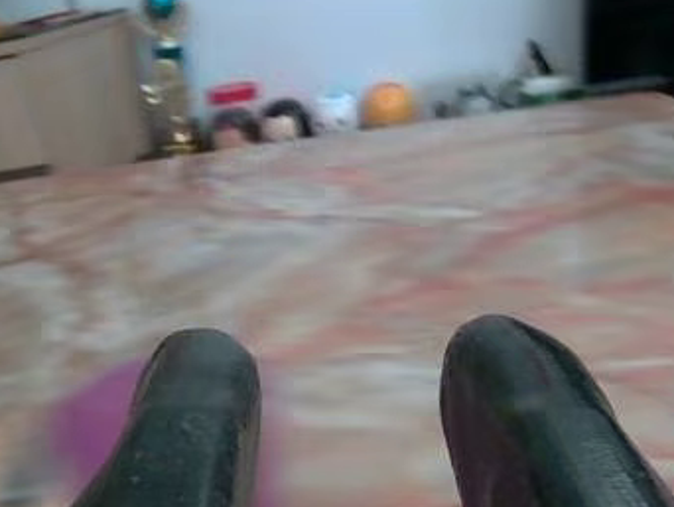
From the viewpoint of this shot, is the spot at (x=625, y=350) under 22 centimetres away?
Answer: nope
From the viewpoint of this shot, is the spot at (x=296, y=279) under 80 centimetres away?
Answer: yep
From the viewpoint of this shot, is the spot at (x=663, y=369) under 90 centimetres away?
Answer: yep
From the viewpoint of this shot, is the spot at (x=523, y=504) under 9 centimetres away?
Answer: yep
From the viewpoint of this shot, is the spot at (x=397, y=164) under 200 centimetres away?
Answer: yep
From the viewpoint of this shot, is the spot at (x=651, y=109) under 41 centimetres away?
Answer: nope
